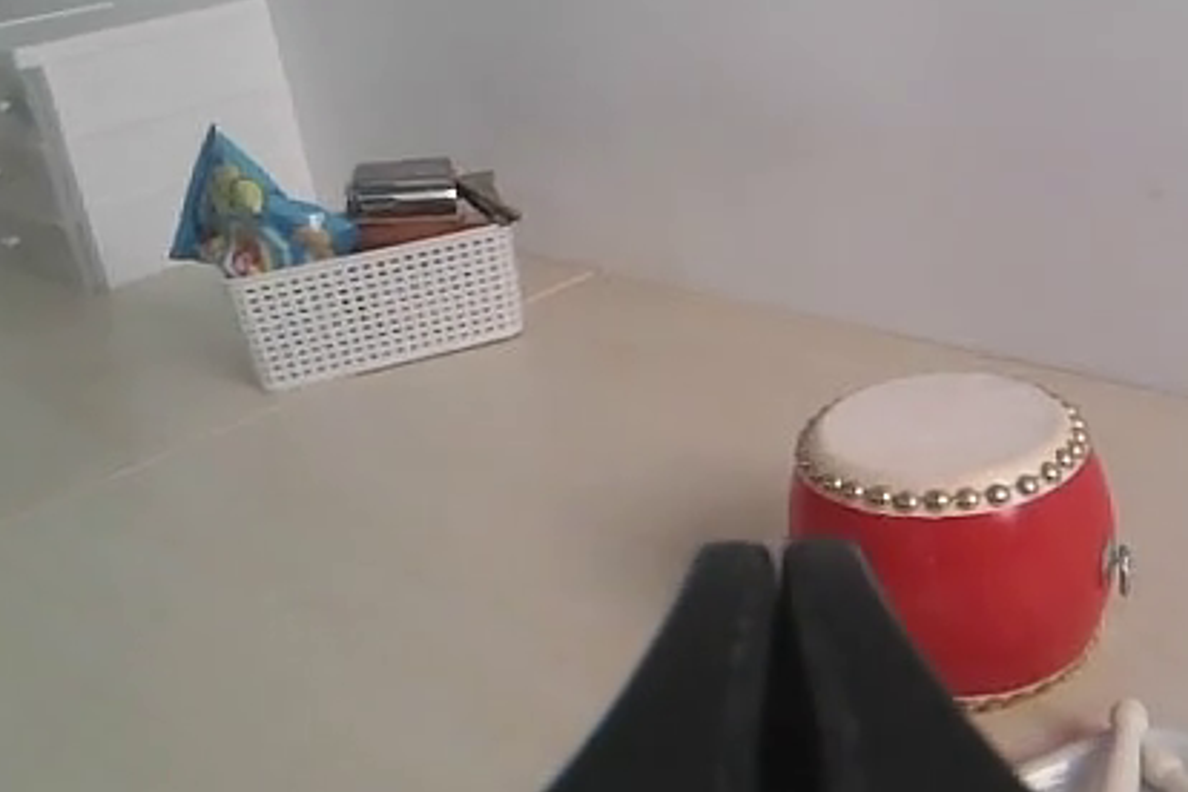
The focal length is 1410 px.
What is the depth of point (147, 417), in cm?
104.4
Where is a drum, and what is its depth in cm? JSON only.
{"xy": [962, 480], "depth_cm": 55.7}
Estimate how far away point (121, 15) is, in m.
1.511
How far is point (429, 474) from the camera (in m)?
0.881
